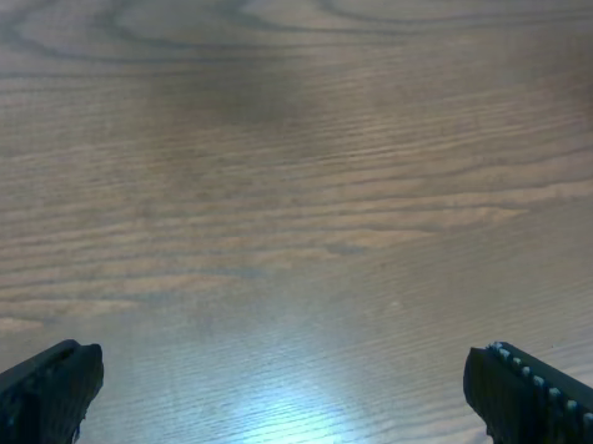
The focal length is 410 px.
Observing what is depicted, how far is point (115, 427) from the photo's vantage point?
0.32 meters

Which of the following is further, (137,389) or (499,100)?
(499,100)

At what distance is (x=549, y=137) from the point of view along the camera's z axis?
0.42m

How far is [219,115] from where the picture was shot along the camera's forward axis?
362 millimetres

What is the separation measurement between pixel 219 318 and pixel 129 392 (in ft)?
0.30

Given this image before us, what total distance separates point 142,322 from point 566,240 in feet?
1.33

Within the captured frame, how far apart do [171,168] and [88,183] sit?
7.0 cm

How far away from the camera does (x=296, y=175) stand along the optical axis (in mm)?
367

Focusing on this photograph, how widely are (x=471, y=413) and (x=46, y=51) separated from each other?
49.3cm

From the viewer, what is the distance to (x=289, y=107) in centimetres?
37.4

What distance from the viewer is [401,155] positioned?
1.271ft

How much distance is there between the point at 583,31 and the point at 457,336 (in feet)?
1.18

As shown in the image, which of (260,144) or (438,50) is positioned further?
(438,50)

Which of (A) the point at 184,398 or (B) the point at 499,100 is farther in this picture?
(B) the point at 499,100

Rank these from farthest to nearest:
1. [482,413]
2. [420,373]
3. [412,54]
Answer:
[412,54]
[420,373]
[482,413]

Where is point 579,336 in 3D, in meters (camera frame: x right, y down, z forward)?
(0.273, 0.110, 0.394)

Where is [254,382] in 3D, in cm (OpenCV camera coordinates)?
(-3.6, 13.4, 33.8)

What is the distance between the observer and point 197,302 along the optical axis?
1.111 feet

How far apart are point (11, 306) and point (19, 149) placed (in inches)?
5.08

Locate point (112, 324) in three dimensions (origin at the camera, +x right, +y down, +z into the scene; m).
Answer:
(-0.150, 0.084, 0.325)

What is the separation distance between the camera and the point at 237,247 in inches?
13.78

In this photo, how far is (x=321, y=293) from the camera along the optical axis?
35.7 centimetres

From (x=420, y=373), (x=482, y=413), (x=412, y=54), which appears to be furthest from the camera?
(x=412, y=54)
